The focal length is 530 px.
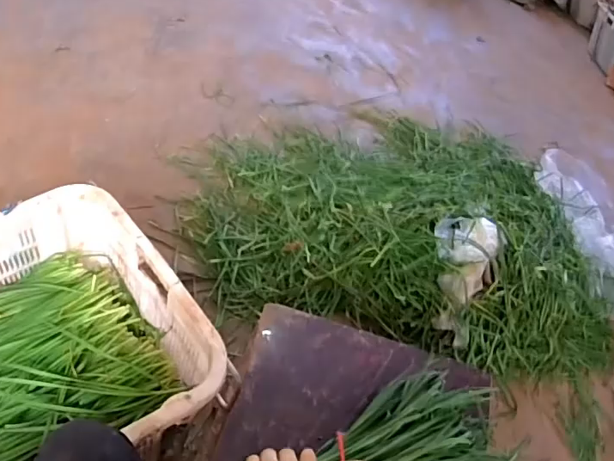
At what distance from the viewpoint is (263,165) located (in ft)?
4.894

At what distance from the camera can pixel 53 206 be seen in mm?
847

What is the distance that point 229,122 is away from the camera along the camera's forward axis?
162.9 centimetres

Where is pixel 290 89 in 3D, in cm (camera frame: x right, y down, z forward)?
(-3.9, -49.2, 183.1)

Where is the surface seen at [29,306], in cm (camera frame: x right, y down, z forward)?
(-48.8, 13.6, 83.4)

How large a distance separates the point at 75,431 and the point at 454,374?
0.649 meters

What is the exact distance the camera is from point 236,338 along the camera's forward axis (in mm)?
1141

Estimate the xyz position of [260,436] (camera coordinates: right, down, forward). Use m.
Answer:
(-0.056, 0.297, 0.731)

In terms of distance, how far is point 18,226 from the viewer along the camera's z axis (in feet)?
2.672

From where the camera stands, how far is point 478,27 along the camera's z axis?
9.002ft

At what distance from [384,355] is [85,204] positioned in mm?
588

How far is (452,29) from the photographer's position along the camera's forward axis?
2594mm

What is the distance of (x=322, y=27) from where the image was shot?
2.228 m

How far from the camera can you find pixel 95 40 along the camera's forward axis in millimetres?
1821
